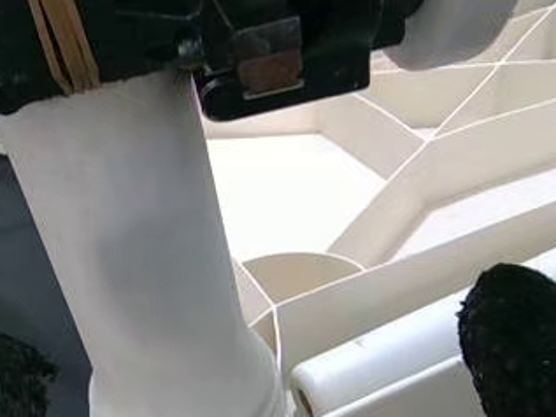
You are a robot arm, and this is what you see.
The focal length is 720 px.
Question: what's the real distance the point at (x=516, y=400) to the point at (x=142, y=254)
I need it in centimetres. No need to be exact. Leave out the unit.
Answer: 7

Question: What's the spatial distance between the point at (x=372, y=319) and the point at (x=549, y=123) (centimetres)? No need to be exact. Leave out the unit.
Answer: 18

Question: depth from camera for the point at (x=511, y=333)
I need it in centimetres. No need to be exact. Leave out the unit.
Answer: 9

